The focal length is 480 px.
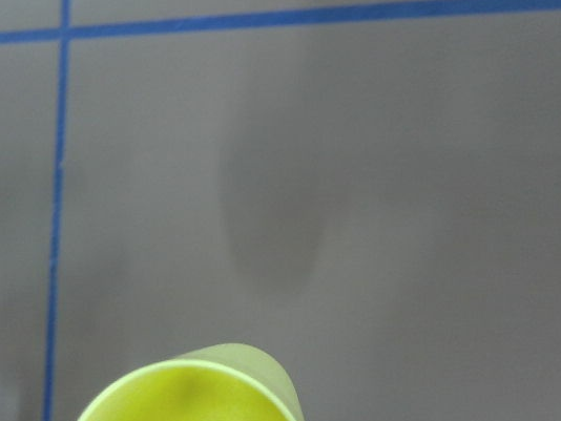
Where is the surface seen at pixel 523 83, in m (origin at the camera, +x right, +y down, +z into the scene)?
(0.135, -0.071, 0.271)

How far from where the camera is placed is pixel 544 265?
0.899ft

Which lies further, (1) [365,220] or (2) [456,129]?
(1) [365,220]

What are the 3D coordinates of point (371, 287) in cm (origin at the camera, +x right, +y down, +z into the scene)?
(5.7, 4.9, 30.9)

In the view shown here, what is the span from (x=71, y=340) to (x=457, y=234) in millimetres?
315

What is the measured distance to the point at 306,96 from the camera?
31.6 cm

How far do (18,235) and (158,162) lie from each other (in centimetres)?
15.8

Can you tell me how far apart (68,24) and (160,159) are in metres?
0.136

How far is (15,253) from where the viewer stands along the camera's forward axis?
0.418m

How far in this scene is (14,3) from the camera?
398mm

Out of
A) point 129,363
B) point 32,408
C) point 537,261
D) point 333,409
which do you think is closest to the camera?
point 537,261

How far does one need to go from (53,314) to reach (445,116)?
13.57 inches

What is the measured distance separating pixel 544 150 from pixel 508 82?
0.043m

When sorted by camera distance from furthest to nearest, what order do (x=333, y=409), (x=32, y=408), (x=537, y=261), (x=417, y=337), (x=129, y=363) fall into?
(x=32, y=408) > (x=129, y=363) > (x=333, y=409) > (x=417, y=337) > (x=537, y=261)

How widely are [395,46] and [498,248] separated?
0.134m

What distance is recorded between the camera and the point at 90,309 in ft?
1.284

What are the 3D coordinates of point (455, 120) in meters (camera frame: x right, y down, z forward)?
(0.102, -0.053, 0.285)

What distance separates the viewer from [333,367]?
12.64 inches

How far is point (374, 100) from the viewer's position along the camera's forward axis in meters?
0.301

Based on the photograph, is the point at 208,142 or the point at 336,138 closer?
the point at 336,138

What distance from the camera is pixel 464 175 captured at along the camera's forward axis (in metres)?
0.286

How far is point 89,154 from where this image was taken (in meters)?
0.381

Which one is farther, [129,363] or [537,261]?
[129,363]
